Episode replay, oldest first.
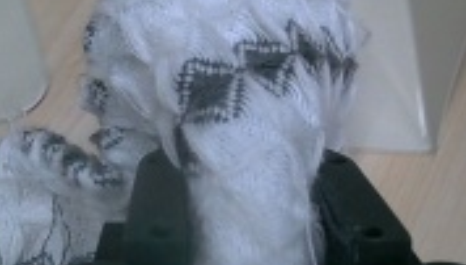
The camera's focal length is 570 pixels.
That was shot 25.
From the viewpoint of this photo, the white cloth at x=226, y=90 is 9.2 cm away.
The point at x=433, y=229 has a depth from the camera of 14.1 cm.
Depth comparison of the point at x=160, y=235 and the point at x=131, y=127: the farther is the point at x=131, y=127.
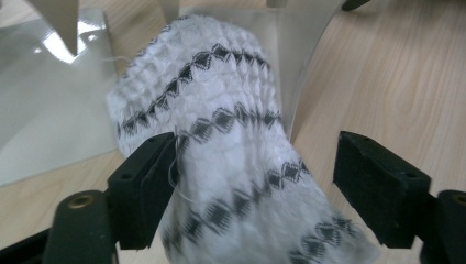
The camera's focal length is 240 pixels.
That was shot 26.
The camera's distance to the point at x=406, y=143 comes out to 15.4 cm.
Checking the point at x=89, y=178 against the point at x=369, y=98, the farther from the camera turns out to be the point at x=369, y=98.
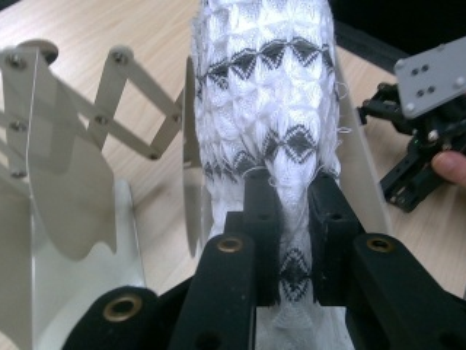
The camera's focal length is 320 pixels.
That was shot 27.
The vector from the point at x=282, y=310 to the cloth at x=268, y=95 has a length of 6.4 cm.
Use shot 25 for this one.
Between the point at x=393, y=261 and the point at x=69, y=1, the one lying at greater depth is the point at x=69, y=1.
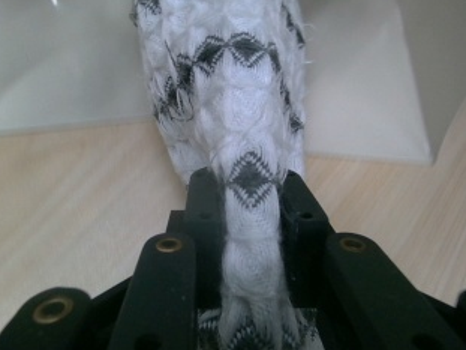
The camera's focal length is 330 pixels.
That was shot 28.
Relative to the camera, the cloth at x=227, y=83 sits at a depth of 8.7 cm.
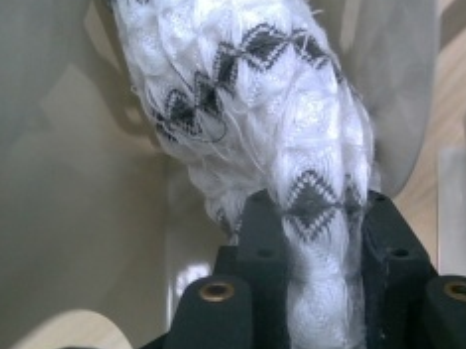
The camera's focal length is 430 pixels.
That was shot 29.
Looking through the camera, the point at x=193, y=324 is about 6.3 cm away.
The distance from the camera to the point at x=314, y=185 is 8.3 cm.
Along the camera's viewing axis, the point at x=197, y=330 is 6.2 cm out.
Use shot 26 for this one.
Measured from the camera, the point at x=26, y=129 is 15.2 cm away.
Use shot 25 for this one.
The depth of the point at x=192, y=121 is 9.0 cm.
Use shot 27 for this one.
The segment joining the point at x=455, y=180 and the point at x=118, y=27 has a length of 41.3 cm.
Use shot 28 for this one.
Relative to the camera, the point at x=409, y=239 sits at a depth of 14.4 cm.
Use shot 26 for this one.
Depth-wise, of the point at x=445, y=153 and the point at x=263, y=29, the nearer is the point at x=445, y=153.
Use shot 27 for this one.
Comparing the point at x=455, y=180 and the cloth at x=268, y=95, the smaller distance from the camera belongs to the cloth at x=268, y=95.
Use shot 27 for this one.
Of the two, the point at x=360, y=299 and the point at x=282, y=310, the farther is the point at x=282, y=310.
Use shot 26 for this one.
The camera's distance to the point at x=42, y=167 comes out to 14.1 cm.
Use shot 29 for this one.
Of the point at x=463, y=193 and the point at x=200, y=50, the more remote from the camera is the point at x=463, y=193.
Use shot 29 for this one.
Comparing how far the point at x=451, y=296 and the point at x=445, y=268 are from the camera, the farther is the point at x=445, y=268.
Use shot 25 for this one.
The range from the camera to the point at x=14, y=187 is 10.0 cm.
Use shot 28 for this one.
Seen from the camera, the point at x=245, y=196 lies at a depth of 8.3 cm.
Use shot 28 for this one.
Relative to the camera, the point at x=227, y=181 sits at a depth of 8.5 cm.
